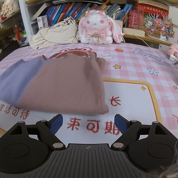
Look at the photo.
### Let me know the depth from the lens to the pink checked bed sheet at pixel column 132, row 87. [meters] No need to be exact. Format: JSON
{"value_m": 0.24}

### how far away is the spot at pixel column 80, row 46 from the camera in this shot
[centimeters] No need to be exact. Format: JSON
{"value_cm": 46}

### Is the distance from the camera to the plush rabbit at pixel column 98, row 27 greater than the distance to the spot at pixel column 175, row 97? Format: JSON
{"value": true}

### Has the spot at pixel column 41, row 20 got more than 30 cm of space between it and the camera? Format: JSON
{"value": true}

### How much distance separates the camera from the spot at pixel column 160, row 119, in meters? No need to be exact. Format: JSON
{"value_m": 0.17}

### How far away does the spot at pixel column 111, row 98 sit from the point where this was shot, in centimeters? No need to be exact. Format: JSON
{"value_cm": 22}

